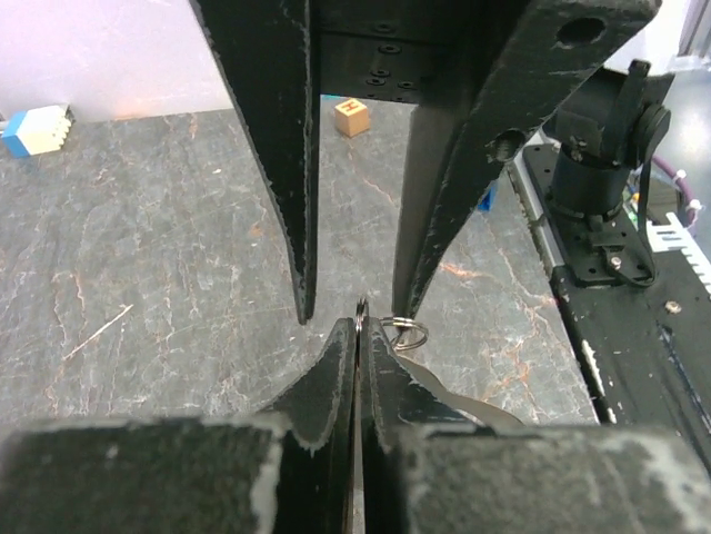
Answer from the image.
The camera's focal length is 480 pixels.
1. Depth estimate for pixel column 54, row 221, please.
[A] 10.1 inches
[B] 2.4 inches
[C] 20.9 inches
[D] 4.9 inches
C
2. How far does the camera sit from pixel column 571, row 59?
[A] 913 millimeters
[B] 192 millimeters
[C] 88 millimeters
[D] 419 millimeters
C
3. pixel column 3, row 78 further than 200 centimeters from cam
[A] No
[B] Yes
A
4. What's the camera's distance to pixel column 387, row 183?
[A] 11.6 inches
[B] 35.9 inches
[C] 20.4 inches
C
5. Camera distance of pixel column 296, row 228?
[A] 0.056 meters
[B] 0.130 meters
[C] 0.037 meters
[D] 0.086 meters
B
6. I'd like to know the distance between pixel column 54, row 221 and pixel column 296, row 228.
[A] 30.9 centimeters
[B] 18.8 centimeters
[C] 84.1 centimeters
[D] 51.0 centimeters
D
